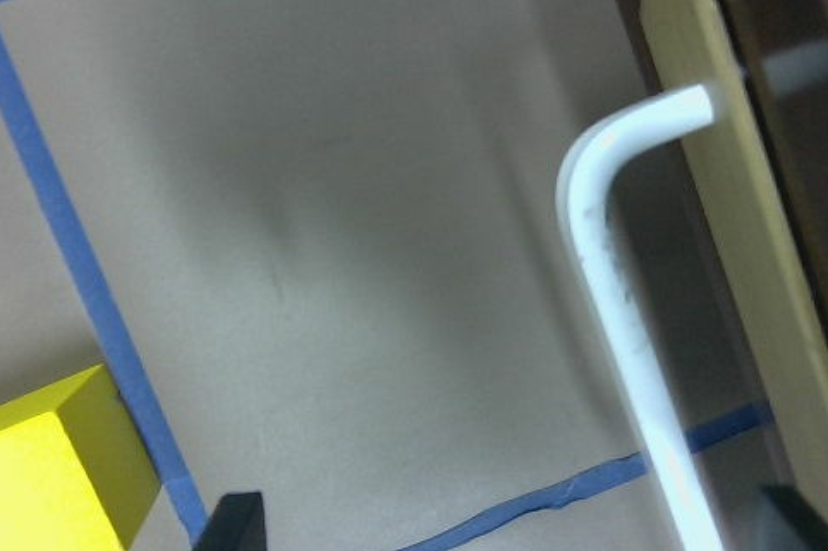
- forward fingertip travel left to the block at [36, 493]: 0.071 m
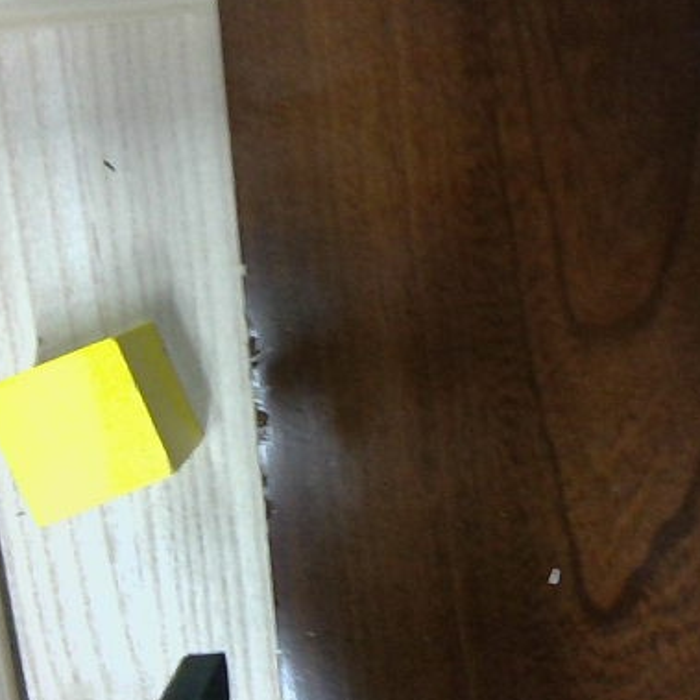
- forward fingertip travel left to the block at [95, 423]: 0.121 m
